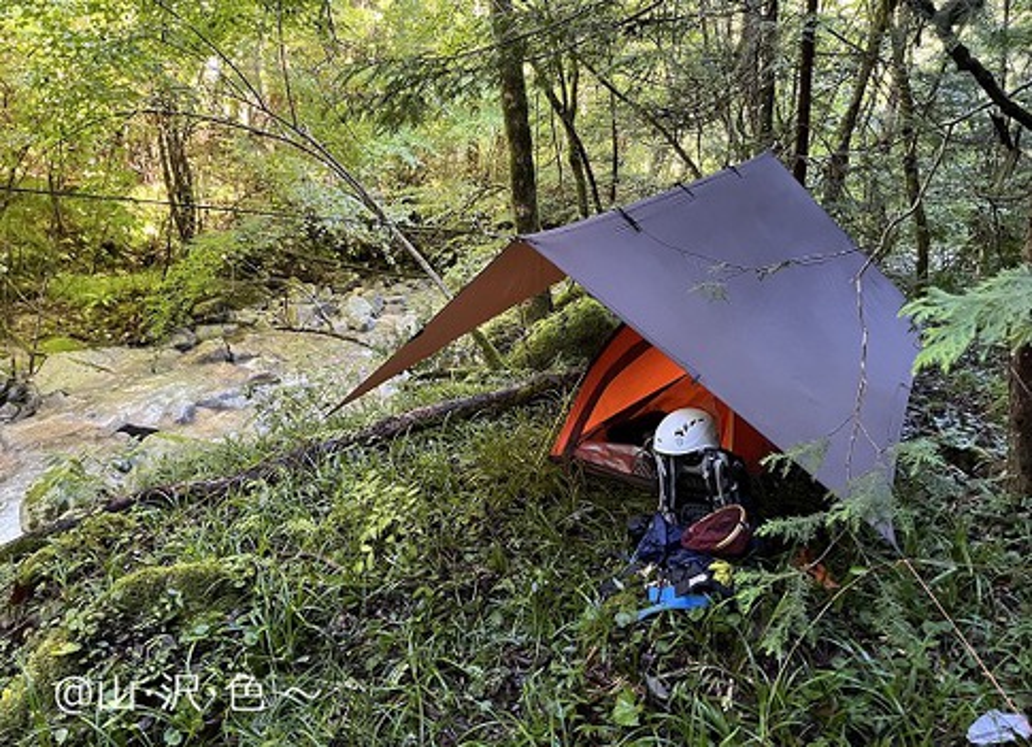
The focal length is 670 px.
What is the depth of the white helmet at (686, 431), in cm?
213.5
